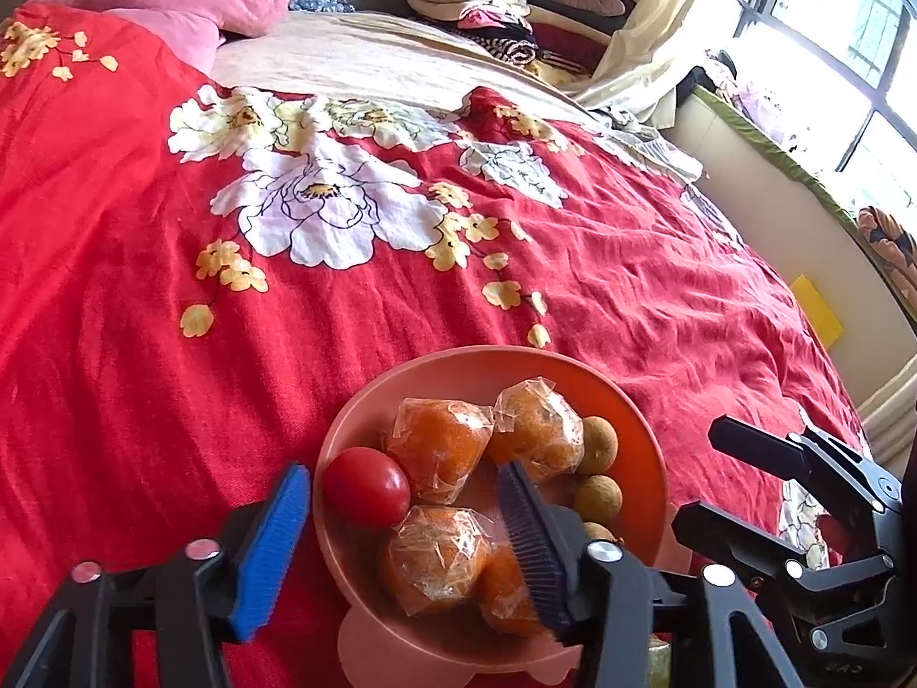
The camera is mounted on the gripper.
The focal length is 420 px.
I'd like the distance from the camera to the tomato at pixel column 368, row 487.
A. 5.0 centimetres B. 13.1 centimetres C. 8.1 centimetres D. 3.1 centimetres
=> B
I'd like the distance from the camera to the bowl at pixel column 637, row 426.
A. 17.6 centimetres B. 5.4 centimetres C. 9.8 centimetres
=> A
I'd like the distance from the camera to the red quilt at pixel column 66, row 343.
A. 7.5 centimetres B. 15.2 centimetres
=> B
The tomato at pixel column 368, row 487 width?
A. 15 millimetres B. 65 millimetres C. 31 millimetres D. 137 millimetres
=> C
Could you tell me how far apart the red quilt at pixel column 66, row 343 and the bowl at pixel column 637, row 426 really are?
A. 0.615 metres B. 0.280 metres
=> B
